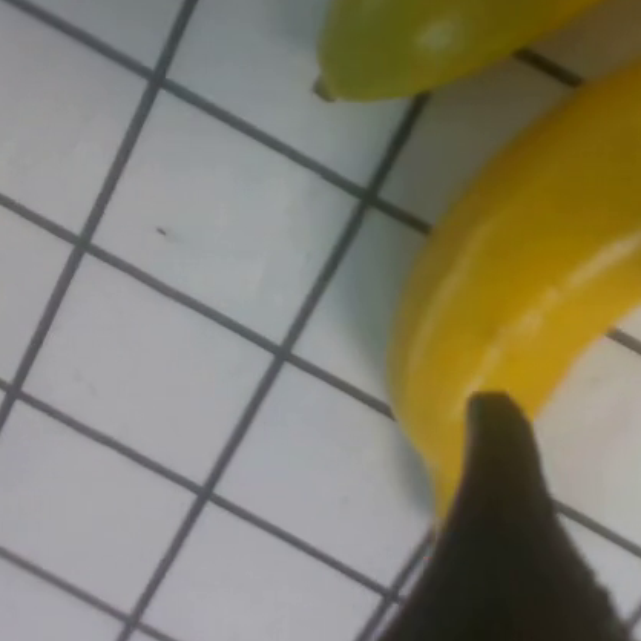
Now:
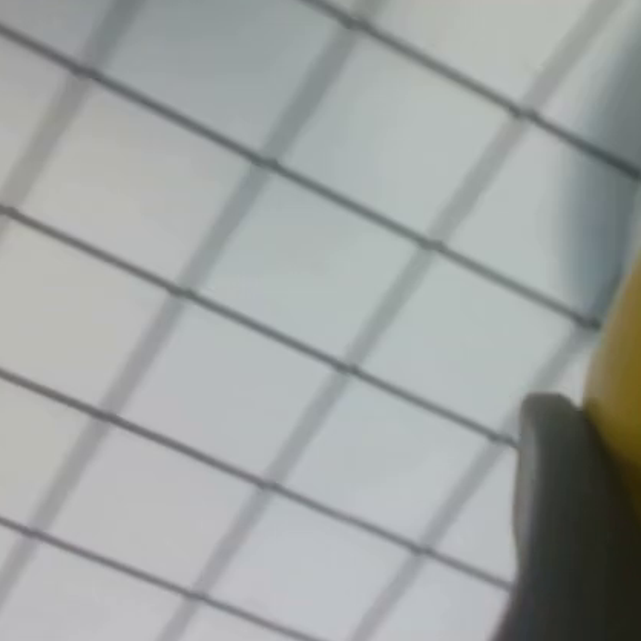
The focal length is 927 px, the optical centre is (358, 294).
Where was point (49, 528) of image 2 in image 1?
out of view
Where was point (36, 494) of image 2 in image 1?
out of view
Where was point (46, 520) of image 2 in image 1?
out of view
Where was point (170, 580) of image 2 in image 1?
out of view
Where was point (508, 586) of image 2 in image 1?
on the gripper
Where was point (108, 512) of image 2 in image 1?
out of view
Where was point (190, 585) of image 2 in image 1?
out of view
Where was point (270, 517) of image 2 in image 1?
out of view
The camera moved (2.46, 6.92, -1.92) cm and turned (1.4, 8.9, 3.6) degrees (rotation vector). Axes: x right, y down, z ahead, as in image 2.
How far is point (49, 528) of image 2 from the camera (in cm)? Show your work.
In image 1: out of view, so can't triangulate
Depth by eye ≈ 25.3 cm
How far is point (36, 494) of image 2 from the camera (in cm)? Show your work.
In image 1: out of view, so can't triangulate
Depth by eye ≈ 25.0 cm
